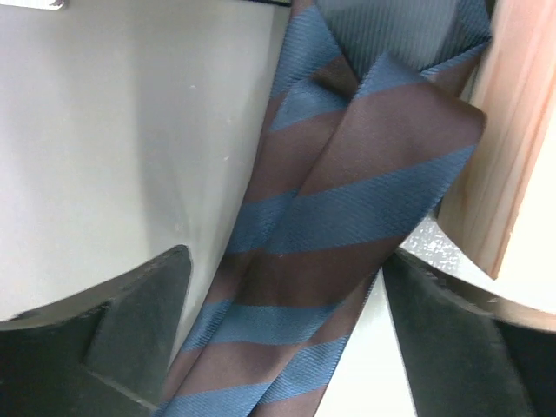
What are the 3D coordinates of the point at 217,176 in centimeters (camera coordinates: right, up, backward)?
(-2.8, 1.4, -14.6)

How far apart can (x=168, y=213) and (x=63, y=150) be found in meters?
0.05

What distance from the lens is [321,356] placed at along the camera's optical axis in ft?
0.48

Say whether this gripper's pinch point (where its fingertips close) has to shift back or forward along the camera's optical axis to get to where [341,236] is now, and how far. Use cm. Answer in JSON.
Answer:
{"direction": "back", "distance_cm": 4.0}

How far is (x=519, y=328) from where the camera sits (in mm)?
60

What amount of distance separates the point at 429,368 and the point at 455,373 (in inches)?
0.65

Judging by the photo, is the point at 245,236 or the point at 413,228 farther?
the point at 245,236

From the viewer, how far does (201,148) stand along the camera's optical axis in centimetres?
14.3

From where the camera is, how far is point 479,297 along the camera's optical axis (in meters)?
0.09

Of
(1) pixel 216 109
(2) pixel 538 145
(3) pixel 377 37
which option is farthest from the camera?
(1) pixel 216 109

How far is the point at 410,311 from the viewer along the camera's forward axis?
113mm

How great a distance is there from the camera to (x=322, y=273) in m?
0.12

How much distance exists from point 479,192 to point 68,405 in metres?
0.13

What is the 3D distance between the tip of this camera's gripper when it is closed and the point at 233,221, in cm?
2.7

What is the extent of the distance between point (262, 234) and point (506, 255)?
0.265 feet

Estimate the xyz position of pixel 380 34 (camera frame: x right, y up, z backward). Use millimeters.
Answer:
(34, 60, -116)

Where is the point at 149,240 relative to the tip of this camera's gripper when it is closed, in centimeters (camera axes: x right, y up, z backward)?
(-6.3, 0.5, -0.9)

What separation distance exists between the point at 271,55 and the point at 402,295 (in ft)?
0.34

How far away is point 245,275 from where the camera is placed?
5.58 inches

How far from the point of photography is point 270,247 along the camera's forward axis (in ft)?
0.41

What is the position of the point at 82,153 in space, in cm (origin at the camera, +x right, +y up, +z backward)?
(-8.8, 2.5, -14.8)

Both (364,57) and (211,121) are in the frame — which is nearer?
(364,57)

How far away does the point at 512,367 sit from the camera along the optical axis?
0.06 metres

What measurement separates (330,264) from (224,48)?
0.09 m

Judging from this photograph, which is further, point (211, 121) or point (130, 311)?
point (211, 121)

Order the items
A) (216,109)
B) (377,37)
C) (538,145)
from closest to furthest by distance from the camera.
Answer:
(538,145)
(377,37)
(216,109)

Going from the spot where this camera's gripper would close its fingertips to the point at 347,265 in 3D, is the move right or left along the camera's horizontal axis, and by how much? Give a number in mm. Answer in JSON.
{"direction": "right", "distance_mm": 21}
